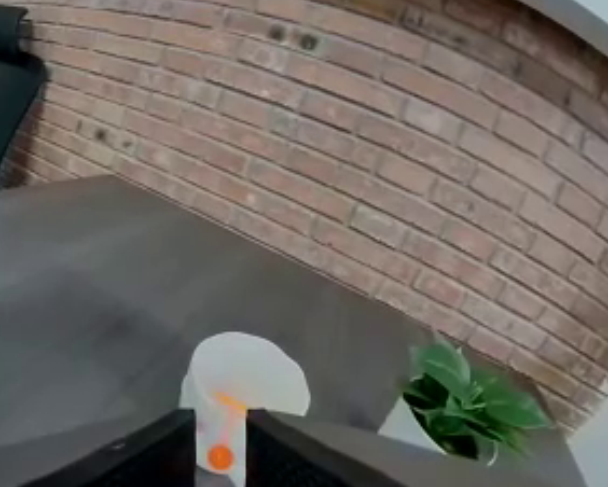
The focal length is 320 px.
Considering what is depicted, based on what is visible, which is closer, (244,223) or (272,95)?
(272,95)

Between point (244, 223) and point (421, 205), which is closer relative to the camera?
point (421, 205)

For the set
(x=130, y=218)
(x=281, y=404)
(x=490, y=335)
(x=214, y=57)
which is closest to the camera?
(x=281, y=404)

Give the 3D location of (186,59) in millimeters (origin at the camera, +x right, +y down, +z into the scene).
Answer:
(-255, -432, 662)

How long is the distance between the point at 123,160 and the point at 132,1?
422 mm

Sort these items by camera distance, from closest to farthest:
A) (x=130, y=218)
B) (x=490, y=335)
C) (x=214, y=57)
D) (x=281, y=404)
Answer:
(x=281, y=404)
(x=130, y=218)
(x=214, y=57)
(x=490, y=335)

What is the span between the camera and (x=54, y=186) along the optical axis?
1.798 ft

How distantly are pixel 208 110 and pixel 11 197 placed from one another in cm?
45.4

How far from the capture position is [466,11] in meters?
0.558

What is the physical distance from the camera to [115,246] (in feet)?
1.522

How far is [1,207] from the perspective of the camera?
0.397 meters

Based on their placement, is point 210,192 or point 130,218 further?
point 210,192

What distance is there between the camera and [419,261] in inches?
27.44

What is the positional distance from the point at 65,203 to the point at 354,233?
1.935 feet

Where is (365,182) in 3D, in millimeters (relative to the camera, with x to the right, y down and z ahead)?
(127, -125, 676)

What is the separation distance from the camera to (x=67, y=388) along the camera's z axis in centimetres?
22.8

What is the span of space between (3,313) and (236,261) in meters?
0.404

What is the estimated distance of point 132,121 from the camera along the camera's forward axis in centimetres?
72.0

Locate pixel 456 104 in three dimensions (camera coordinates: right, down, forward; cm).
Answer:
(30.4, -26.8, 61.0)

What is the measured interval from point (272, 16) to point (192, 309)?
0.613m

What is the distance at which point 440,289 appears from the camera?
0.704 m

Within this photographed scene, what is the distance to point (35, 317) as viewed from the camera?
0.271 metres

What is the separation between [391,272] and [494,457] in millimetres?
476
